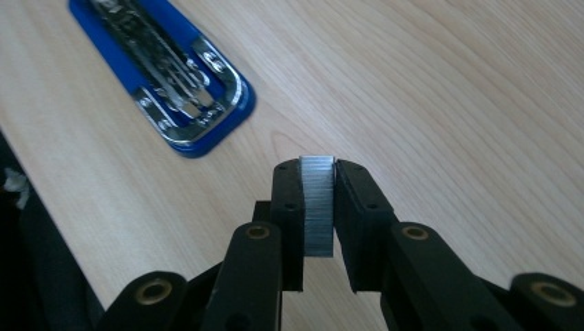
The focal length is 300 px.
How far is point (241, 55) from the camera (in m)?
0.181
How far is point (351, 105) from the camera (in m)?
0.171
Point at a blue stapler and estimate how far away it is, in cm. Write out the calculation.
Position in the image: (193, 95)
Edge pixels: (125, 88), (194, 27)
Apparent span = √((194 - 125)² + (88 - 27)²) = 92 px
Real span ≈ 5.3 cm
Distance from the camera = focal length × real span / apparent span = 300 × 5.3 / 92 = 17.3 cm
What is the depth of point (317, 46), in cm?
17.8
